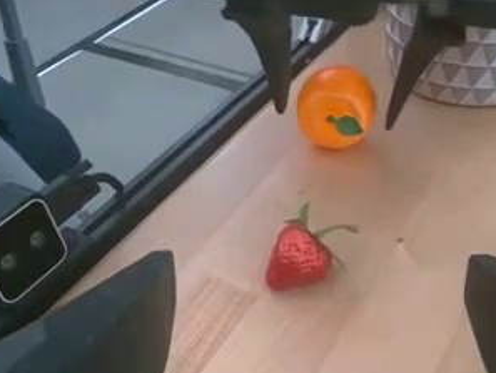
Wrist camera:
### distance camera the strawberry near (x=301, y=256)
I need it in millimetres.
271

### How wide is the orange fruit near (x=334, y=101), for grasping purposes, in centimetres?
5.0

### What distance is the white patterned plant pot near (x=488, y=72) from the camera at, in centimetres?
37.9

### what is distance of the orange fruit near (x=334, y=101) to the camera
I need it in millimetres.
348

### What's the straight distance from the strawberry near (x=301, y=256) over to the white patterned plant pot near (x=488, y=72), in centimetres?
21.2

